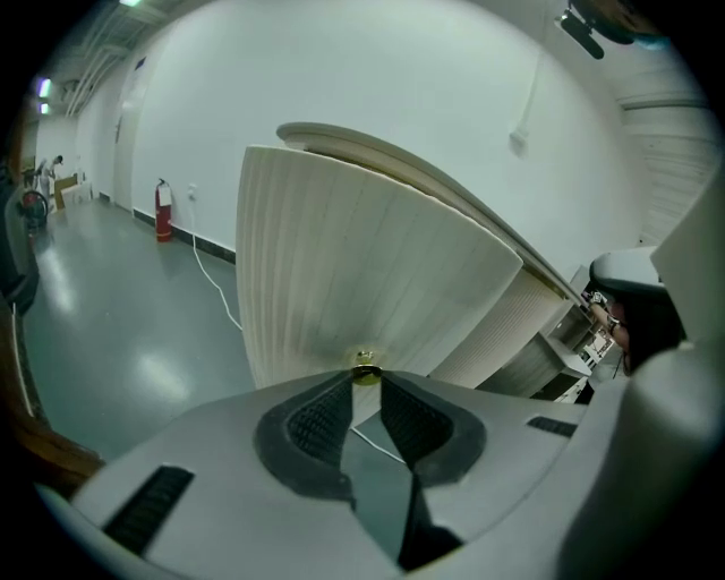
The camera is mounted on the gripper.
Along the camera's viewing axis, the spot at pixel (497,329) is 55 centimeters out.
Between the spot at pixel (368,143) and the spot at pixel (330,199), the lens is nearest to the spot at pixel (330,199).
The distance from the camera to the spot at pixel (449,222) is 9 centimeters.
